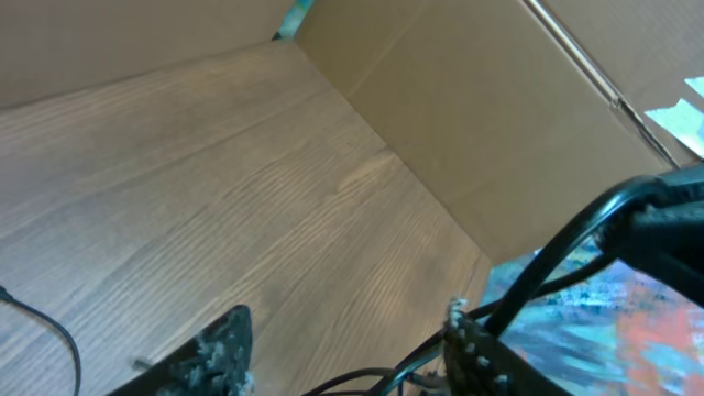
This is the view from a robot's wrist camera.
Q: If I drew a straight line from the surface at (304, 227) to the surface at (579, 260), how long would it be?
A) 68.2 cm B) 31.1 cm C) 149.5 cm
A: A
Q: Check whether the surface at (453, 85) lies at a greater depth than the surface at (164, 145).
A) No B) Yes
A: B
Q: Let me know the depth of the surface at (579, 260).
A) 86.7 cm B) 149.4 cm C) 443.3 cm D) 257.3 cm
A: A
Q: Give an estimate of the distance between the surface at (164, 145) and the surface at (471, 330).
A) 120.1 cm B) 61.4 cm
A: B
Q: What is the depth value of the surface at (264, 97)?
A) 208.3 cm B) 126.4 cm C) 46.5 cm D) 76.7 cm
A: D
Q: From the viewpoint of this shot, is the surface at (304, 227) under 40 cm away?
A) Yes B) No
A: B
